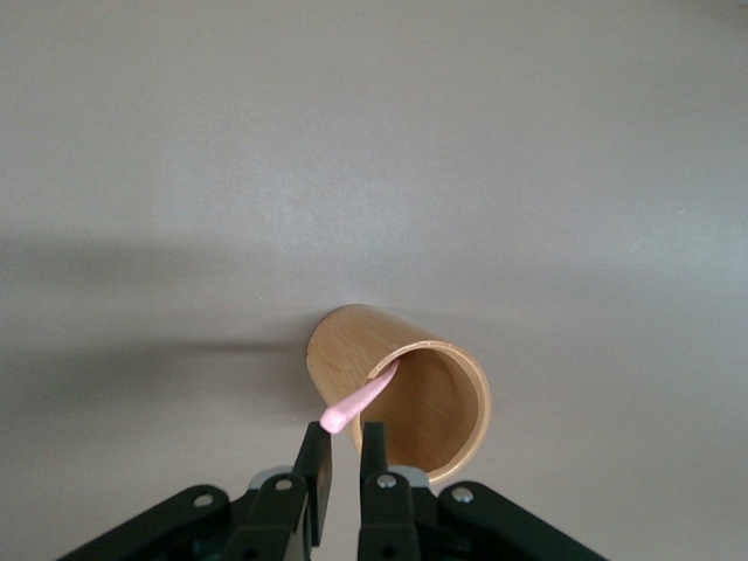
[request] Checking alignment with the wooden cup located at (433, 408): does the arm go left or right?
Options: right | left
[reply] right
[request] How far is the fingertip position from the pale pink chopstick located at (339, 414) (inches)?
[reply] 0.5 inches
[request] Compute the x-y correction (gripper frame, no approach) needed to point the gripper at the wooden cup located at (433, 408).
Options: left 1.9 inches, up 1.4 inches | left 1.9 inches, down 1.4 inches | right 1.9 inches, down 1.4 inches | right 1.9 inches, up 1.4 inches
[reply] right 1.9 inches, down 1.4 inches
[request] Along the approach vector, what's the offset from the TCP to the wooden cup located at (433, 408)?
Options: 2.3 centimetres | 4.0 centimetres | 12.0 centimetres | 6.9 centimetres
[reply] 12.0 centimetres
